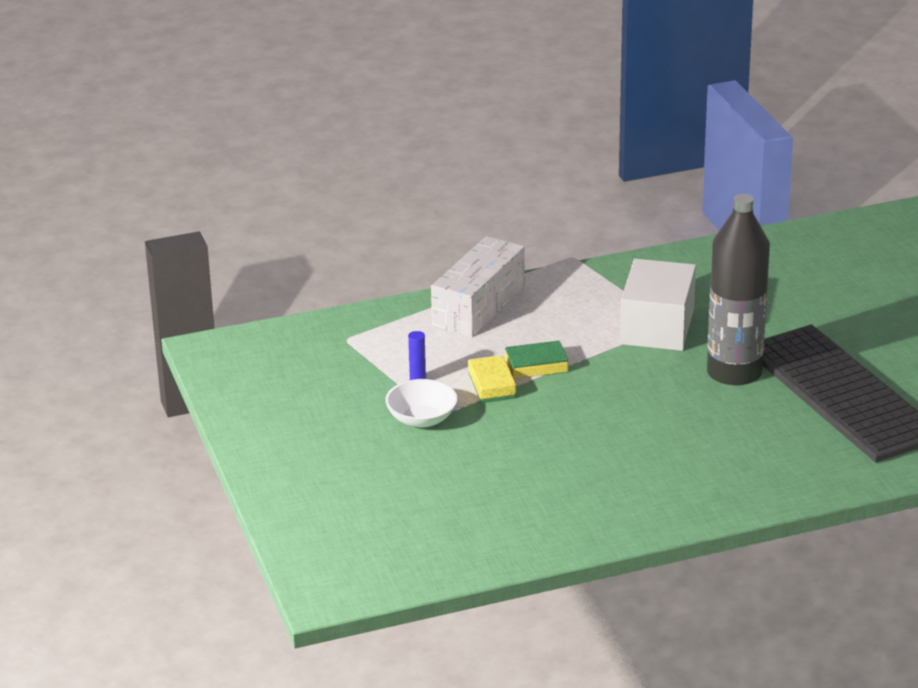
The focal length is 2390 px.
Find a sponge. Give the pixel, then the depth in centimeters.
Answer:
(536,358), 377.5 centimeters

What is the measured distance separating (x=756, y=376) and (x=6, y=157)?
3143 millimetres

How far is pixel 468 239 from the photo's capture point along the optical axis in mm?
5942

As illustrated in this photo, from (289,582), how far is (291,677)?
4.045 ft

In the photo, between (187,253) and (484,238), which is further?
(187,253)

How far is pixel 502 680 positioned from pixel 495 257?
974mm

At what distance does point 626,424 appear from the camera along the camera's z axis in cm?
366.2

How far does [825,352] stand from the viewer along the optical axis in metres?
3.79

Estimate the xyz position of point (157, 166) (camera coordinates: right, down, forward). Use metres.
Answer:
(-0.797, -0.469, 6.300)

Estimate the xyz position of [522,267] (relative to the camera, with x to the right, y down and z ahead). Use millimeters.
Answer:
(105, -127, 3982)

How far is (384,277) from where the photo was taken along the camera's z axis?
5795mm

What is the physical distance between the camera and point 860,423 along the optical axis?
362.6 cm

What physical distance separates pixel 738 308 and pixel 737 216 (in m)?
0.15

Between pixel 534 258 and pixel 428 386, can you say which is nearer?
pixel 428 386

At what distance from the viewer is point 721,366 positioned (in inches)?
147.22

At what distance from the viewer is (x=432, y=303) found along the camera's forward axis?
12.746 ft

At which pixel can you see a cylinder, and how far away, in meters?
[417,355], 3.731 meters

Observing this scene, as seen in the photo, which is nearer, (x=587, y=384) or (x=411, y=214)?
(x=587, y=384)

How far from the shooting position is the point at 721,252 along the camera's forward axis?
363.8 cm
